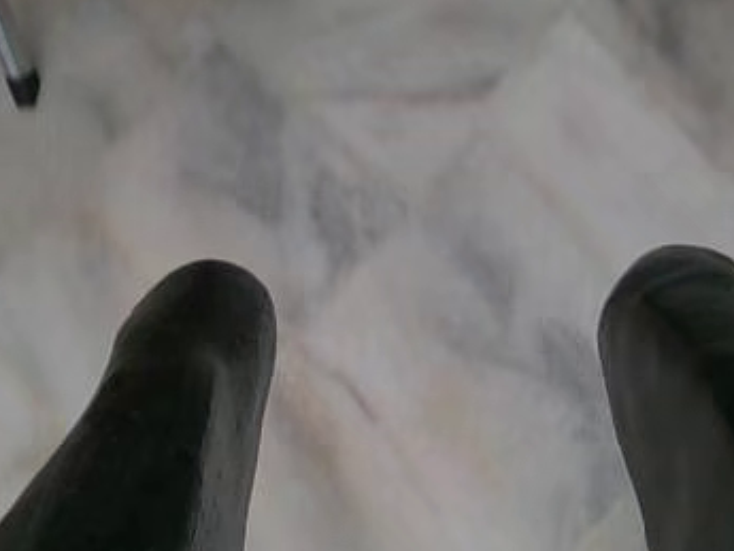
Q1. Say the depth of pixel x=105, y=156.
(A) 30.1 inches
(B) 55.2 inches
A1. A

Q2. Which object lies further away from the lens, pixel x=79, y=254 or pixel x=490, y=528?
(A) pixel x=79, y=254
(B) pixel x=490, y=528
A2. A

Q3. Give me the depth of pixel x=128, y=177.
(A) 20.5 inches
(B) 14.1 inches
(C) 42.9 inches
(D) 29.7 inches
A3. D

Q4. Depth of pixel x=154, y=486 from the viewer?
(A) 1.2 inches
(B) 2.4 inches
(C) 0.6 inches
A4. B

Q5. whats closer to the camera pixel x=47, y=52 or pixel x=720, y=154
(A) pixel x=720, y=154
(B) pixel x=47, y=52
A5. A

